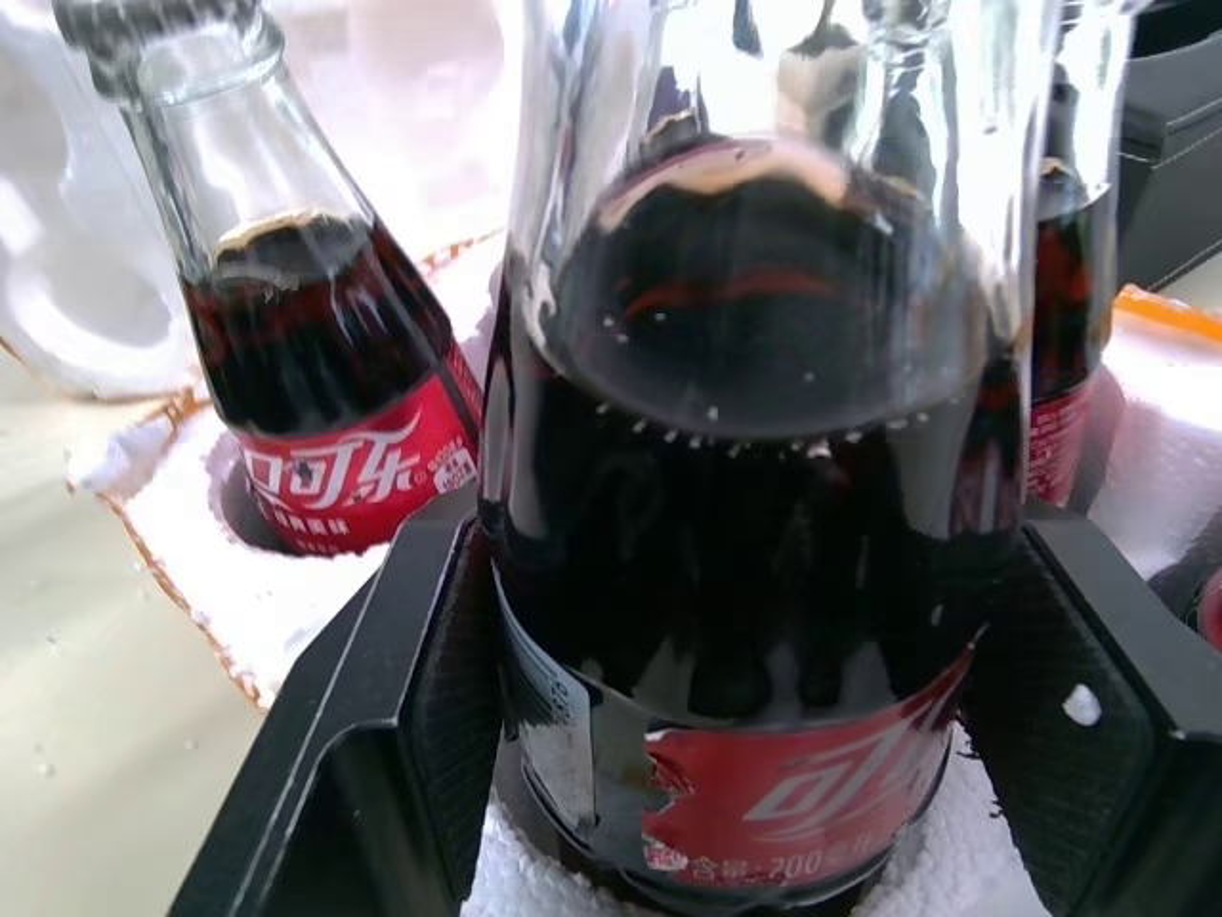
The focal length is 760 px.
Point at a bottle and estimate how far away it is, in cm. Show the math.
Location: (346, 392)
Edges: (184, 287), (369, 206)
Span in pixels = √((369 - 184)² + (287 - 206)²) = 202 px
Real span ≈ 3.6 cm
Depth = focal length · real span / span in pixels = 760 · 3.6 / 202 = 13.5 cm
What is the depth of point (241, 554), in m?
0.138
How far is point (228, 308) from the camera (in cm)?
13.1
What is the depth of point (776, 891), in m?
0.073
